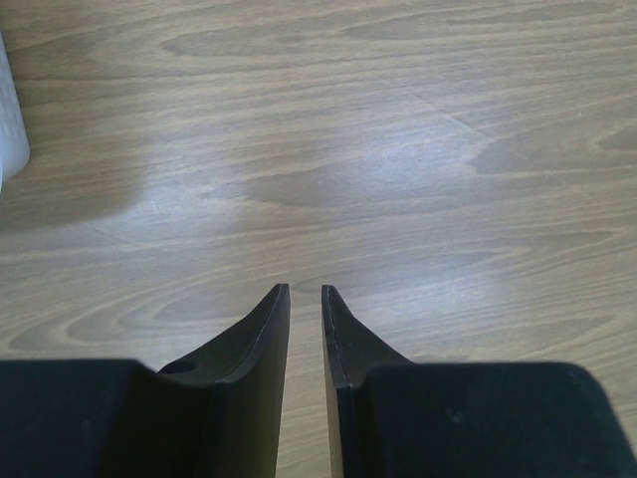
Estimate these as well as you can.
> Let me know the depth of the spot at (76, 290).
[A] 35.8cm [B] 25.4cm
[B]
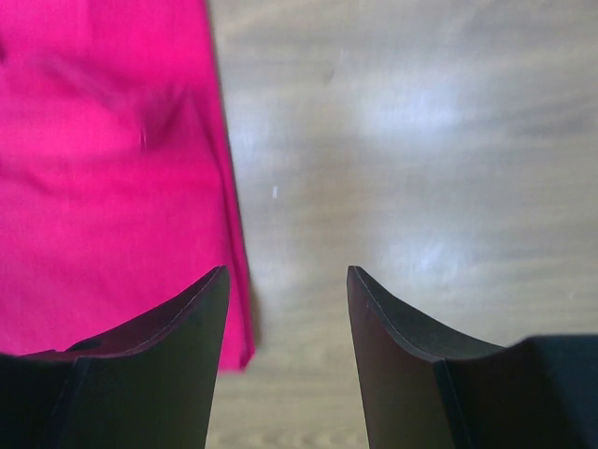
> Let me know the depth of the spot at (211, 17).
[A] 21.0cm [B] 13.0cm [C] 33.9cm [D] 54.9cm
[A]
